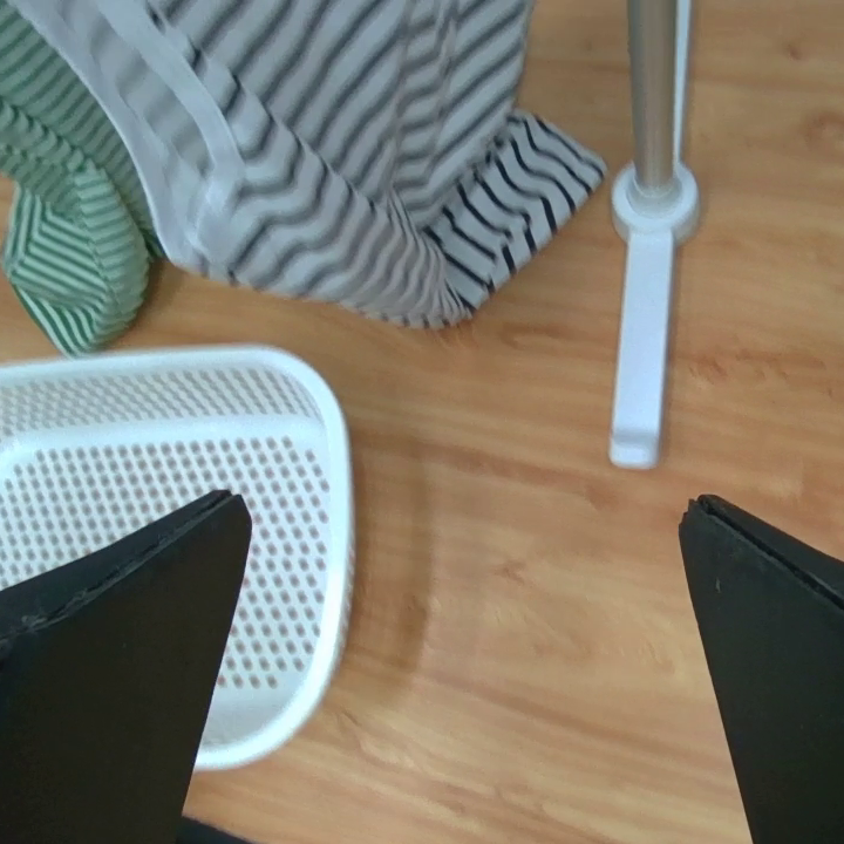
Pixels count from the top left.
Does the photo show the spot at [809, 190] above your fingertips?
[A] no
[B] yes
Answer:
[B]
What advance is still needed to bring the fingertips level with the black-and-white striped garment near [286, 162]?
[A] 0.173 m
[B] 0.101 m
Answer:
[A]
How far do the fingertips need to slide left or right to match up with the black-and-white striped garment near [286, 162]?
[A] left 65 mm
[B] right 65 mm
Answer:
[A]
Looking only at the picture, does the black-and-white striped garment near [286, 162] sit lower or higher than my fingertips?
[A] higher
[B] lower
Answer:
[A]
